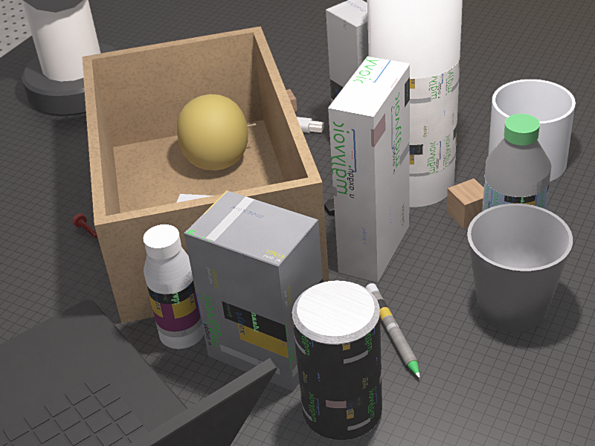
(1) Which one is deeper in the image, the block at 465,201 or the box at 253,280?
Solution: The block
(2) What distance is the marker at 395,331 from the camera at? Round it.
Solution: 82 centimeters
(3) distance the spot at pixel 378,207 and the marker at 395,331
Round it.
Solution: 11 centimeters
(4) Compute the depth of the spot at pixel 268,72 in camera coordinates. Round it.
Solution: 97 centimeters
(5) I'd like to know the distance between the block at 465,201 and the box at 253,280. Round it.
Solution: 29 centimeters
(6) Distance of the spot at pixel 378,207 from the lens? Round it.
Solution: 84 centimeters
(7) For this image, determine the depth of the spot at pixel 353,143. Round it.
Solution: 79 centimeters
